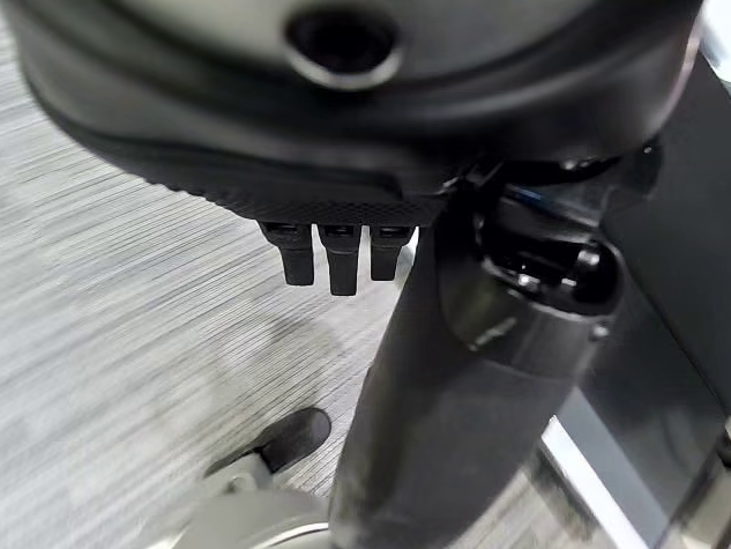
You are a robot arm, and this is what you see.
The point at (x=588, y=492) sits 513 mm from the camera.
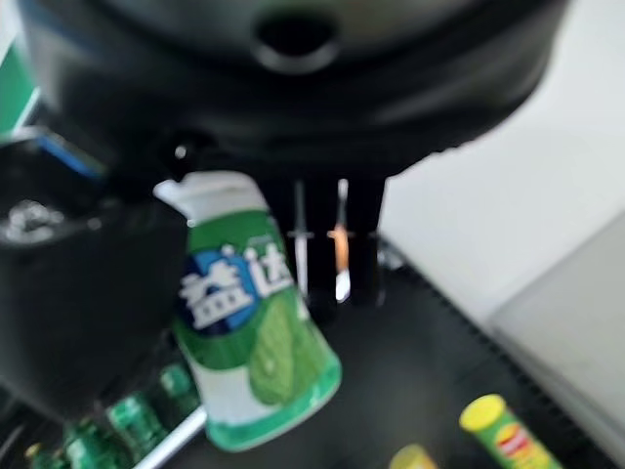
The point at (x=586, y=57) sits 512 mm from the camera.
